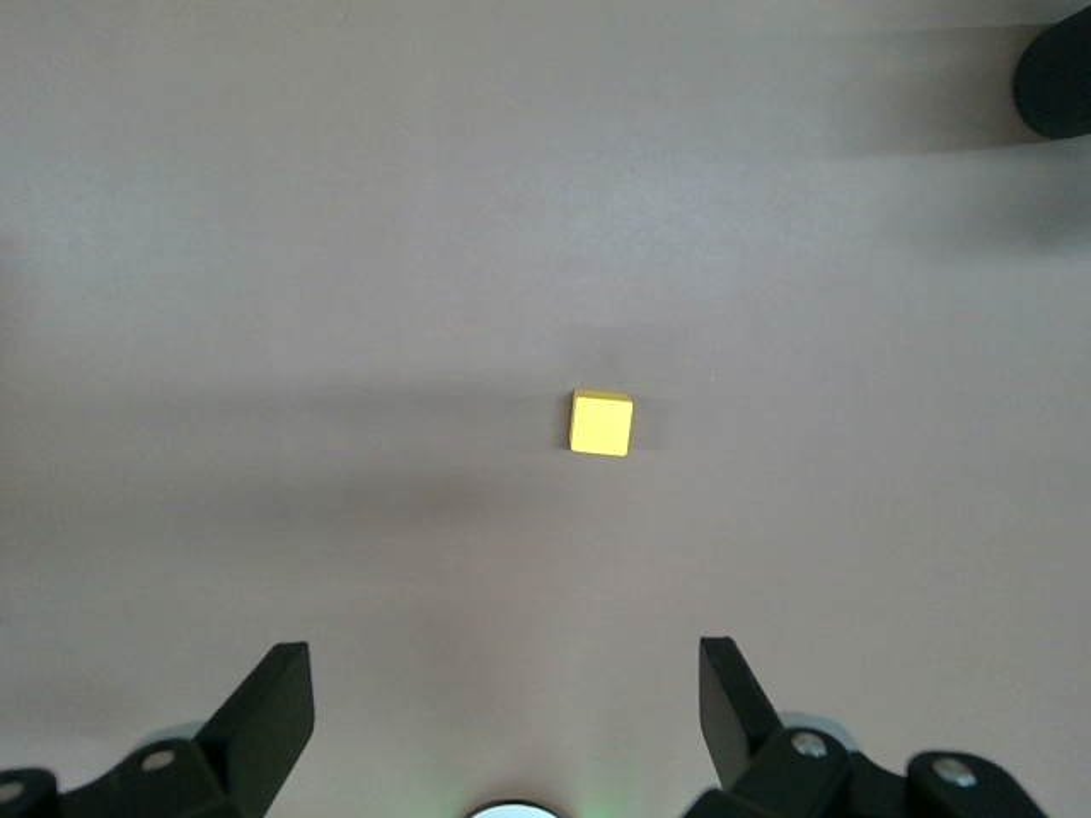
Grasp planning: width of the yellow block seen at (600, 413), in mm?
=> 51 millimeters.
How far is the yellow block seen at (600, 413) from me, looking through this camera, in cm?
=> 57.8 centimeters.
